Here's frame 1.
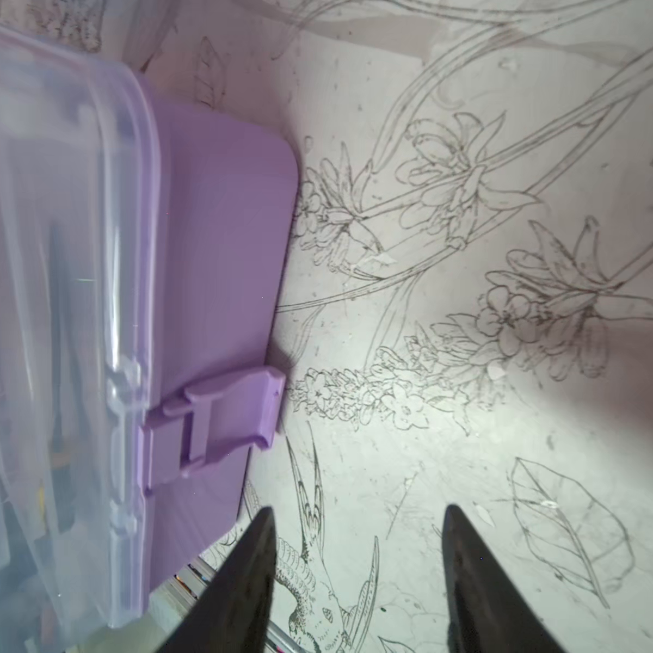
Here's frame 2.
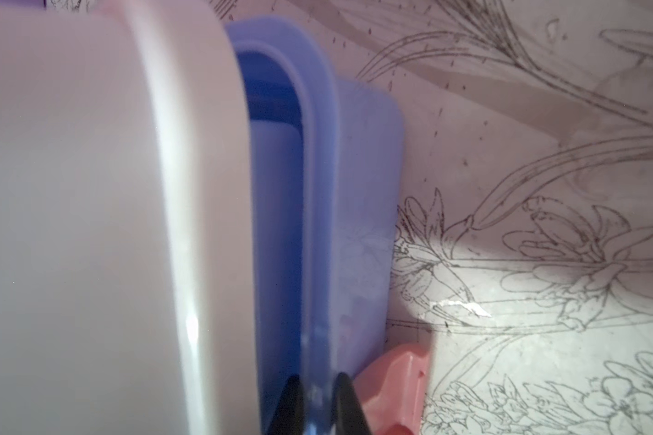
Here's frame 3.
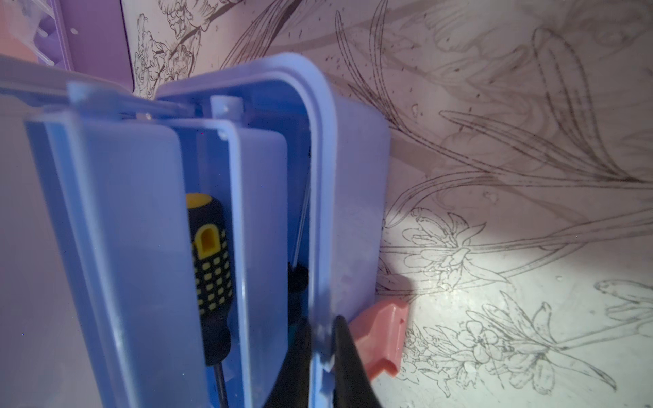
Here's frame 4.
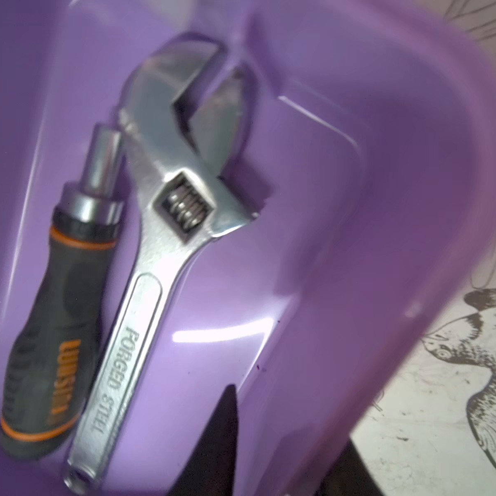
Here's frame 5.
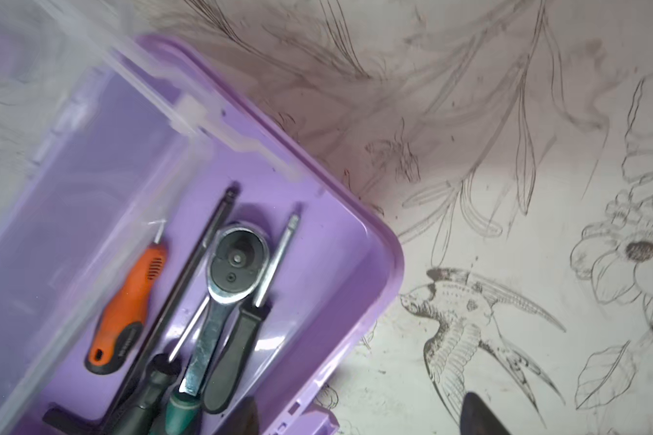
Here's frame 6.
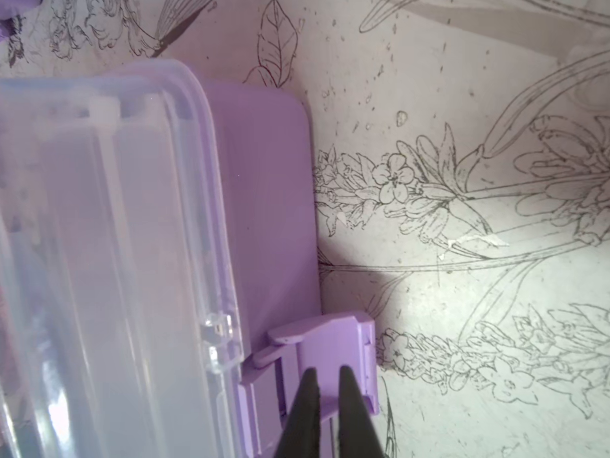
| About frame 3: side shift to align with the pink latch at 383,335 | 3.5 cm right. |
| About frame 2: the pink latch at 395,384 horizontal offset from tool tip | 3.2 cm right. |
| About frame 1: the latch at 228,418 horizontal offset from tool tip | 6.5 cm left. |
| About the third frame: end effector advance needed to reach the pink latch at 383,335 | 2.2 cm. |
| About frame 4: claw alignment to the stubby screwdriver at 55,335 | 8.9 cm left; 0.6 cm up. |
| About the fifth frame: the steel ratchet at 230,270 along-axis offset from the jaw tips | 10.9 cm. |
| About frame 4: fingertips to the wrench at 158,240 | 4.5 cm left; 4.0 cm up; 3.5 cm forward. |
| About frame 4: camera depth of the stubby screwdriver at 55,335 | 11.3 cm. |
